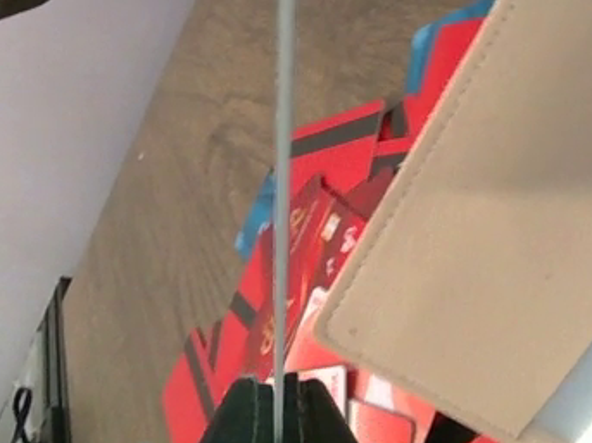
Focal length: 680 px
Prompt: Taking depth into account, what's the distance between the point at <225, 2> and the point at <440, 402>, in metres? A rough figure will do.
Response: The distance is about 0.46 m.

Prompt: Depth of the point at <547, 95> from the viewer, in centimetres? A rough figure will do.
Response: Estimated at 15 cm.

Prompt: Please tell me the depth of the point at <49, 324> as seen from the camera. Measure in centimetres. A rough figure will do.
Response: The camera is 77 cm from the point at <49, 324>.

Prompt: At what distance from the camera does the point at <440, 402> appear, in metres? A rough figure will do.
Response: It's roughly 0.17 m from the lens.

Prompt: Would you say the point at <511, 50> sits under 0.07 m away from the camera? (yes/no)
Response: No

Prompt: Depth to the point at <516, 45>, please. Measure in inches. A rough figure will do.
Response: I'd say 6 in.

